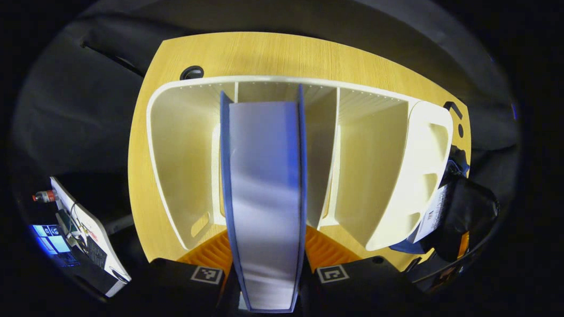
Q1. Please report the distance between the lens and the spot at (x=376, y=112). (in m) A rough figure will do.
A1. 0.21 metres

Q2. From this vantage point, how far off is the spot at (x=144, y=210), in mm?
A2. 277 millimetres

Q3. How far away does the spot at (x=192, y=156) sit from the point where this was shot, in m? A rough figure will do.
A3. 0.22 metres

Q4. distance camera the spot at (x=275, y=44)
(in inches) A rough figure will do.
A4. 12 inches

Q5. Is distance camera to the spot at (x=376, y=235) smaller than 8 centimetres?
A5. no

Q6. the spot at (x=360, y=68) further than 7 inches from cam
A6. yes

